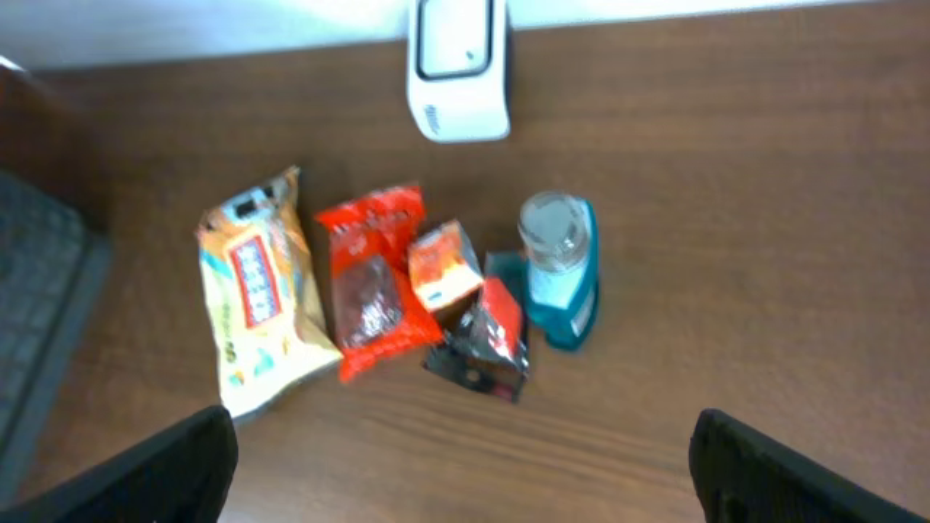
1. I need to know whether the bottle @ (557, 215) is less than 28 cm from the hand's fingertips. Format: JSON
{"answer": true}
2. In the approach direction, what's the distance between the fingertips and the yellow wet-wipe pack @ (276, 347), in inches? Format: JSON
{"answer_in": 10.9}
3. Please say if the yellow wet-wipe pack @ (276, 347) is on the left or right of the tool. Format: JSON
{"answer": "left"}
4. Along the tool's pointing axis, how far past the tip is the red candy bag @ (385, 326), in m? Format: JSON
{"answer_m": 0.252}
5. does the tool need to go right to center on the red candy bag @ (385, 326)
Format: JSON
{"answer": false}
